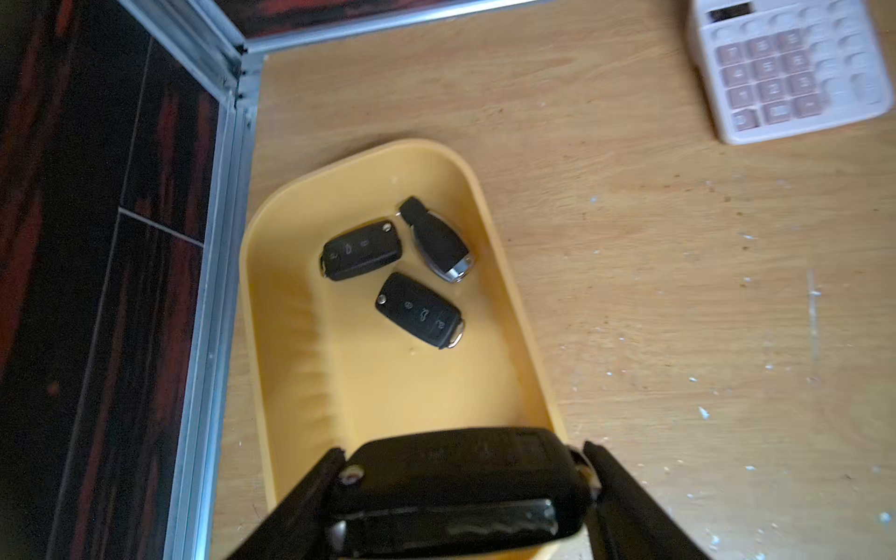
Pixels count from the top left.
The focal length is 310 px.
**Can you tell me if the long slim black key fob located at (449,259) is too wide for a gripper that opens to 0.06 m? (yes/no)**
no

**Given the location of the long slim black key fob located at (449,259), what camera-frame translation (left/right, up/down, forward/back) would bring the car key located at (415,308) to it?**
0.025 m to the right, 0.035 m up and 0.007 m forward

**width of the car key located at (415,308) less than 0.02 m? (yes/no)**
no

